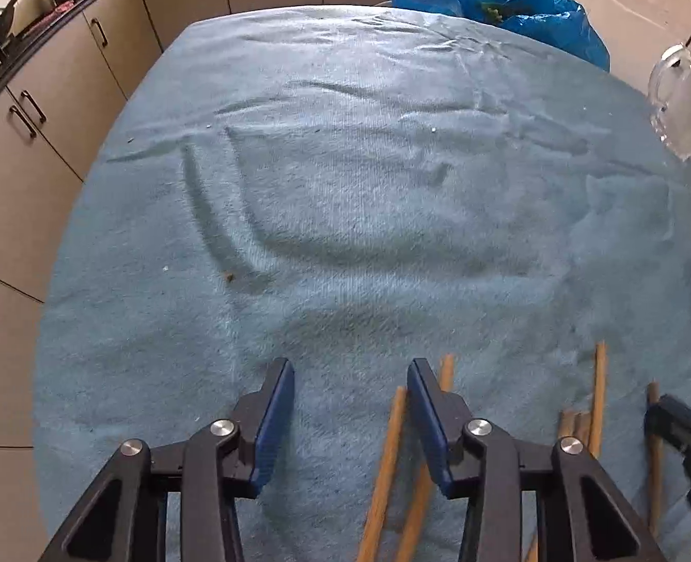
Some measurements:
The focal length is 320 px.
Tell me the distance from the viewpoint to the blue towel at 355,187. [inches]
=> 6.2
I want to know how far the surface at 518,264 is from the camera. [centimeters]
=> 14.5
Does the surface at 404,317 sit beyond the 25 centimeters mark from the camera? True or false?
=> False
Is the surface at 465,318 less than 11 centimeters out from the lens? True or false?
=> False
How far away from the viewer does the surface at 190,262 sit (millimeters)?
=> 141
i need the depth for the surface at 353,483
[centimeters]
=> 10.9
